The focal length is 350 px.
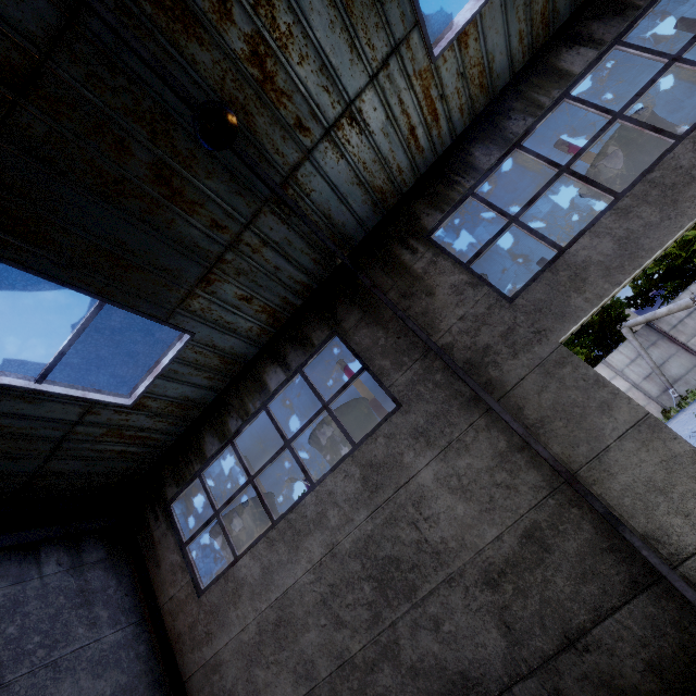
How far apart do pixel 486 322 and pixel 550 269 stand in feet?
4.09

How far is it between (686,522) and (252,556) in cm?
656

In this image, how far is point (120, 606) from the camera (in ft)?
22.6

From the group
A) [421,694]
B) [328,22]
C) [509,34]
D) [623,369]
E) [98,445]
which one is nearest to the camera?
[328,22]

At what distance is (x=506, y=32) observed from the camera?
19.2ft

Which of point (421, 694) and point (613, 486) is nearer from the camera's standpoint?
point (613, 486)

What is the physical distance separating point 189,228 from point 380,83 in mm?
3632

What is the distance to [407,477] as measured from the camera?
5656 millimetres

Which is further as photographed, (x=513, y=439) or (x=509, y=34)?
(x=509, y=34)

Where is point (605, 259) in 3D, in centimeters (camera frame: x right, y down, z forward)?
(381, -131, 516)

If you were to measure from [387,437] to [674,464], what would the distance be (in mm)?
3745

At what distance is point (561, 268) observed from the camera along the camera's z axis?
539 centimetres

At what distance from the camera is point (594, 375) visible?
16.0 feet

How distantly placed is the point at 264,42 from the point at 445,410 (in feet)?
18.3

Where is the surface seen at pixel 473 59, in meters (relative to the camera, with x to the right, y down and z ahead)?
(2.12, -4.87, 5.87)

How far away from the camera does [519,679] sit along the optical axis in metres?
4.46

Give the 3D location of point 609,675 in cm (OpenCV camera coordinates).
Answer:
(309, 388, 412)

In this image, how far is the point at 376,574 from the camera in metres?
5.51

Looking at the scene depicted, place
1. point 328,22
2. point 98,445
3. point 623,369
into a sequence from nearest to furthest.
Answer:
point 328,22, point 98,445, point 623,369

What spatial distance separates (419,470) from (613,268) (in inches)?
165

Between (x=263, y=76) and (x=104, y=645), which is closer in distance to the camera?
(x=263, y=76)

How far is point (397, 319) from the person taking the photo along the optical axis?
6391mm

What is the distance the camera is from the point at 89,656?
6.02 m
